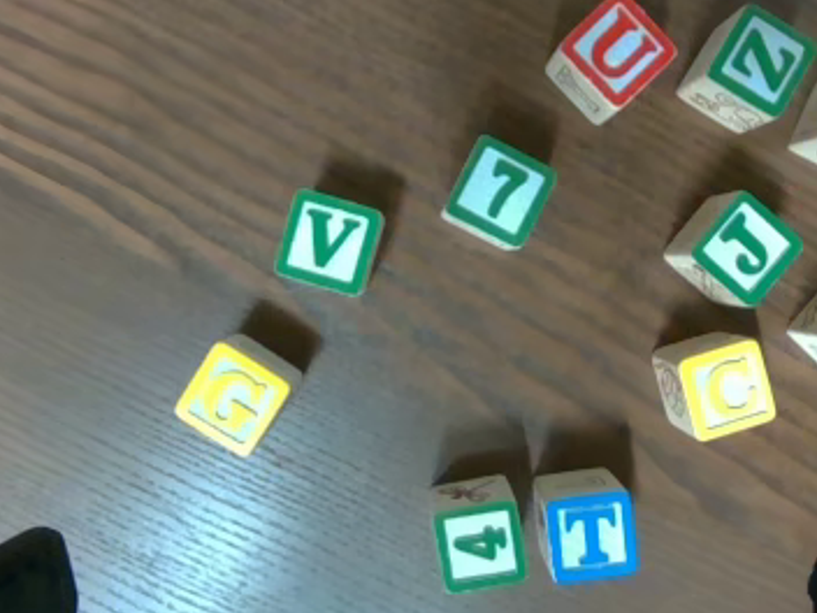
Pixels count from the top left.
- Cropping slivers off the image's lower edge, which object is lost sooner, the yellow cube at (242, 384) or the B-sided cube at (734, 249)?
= the yellow cube
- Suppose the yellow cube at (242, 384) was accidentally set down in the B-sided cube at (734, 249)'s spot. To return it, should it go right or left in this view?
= left
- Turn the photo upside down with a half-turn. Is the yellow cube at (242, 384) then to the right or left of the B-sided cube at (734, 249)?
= right
